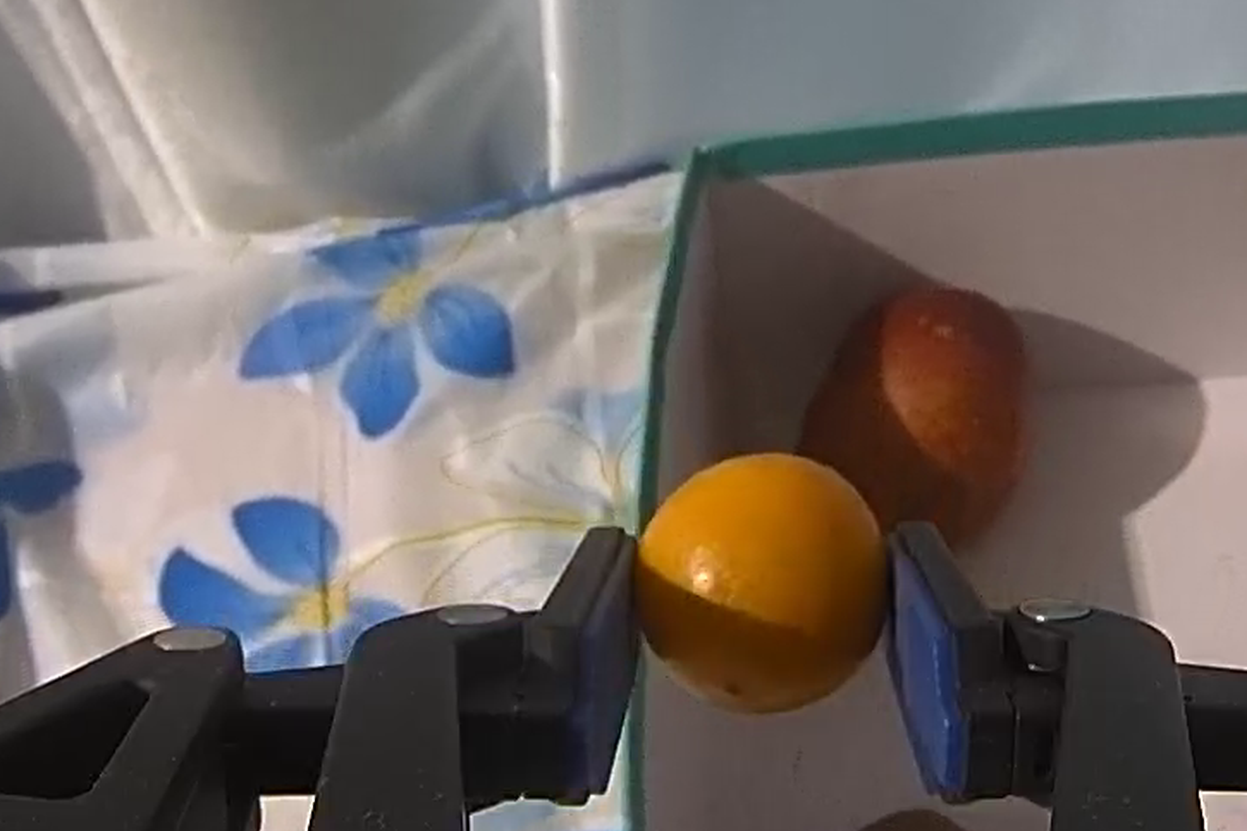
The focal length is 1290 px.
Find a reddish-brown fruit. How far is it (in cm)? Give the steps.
Pixel: (915, 410)
Opposite edges: (834, 359), (1023, 461)
Span in the image = √((1023 − 834)² + (461 − 359)²) = 215 px
Actual span ≈ 5.2 cm
Depth = focal length × actual span ÷ span in the image = 1290 × 5.2 ÷ 215 = 31.2 cm
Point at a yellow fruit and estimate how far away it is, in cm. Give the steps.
Pixel: (762, 587)
Opposite edges: (761, 455), (761, 711)
Span in the image = 711 − 455 = 256 px
Actual span ≈ 2.7 cm
Depth = focal length × actual span ÷ span in the image = 1290 × 2.7 ÷ 256 = 13.6 cm
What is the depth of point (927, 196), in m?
0.317
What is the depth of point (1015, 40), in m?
0.425
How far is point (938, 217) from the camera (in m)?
0.322
